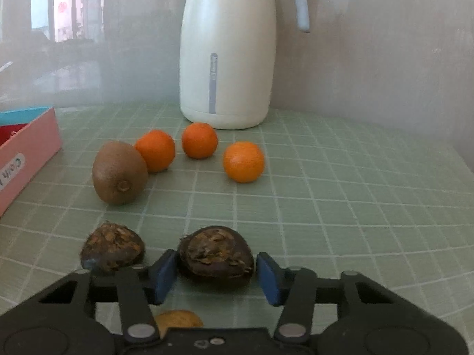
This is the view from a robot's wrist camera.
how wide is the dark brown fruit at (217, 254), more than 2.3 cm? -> Yes.
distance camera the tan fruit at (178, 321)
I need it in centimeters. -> 11.2
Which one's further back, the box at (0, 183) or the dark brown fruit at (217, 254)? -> box
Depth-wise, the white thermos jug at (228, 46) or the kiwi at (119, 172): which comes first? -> kiwi
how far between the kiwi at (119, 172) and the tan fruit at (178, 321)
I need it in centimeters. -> 12.4
